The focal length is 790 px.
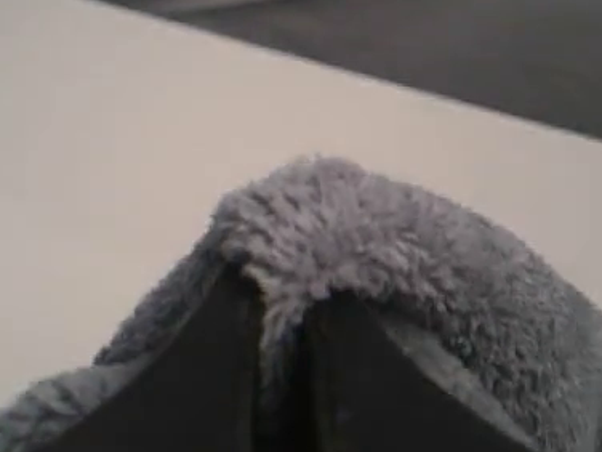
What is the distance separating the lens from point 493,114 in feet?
1.953

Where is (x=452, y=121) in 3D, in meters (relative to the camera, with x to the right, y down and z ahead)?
(0.114, -0.079, 0.594)

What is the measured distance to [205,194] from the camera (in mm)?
553

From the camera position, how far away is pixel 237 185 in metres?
0.559

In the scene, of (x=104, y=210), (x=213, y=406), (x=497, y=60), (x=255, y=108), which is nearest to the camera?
(x=213, y=406)

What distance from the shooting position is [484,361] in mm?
126

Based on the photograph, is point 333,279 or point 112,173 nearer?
point 333,279

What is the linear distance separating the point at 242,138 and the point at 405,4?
406 mm

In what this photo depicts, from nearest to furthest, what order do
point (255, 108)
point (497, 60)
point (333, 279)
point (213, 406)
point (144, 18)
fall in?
point (213, 406)
point (333, 279)
point (255, 108)
point (144, 18)
point (497, 60)

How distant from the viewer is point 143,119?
619 millimetres

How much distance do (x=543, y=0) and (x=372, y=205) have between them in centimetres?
78.4

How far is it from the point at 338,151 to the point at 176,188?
121mm

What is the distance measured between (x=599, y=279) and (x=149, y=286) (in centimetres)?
27.1

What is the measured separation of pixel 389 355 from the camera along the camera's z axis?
88 mm

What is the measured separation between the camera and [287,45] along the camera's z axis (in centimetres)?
103.8

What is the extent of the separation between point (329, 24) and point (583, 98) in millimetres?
315

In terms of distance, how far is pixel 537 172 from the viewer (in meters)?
0.551

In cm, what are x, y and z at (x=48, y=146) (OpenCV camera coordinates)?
(-19.5, -6.1, 60.2)

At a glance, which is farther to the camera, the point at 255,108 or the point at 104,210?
the point at 255,108

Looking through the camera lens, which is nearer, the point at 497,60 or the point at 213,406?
the point at 213,406

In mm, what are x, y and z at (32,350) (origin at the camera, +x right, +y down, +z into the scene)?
(-157, 72, 469)

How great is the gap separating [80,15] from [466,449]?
2.423 ft

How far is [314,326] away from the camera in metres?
0.095
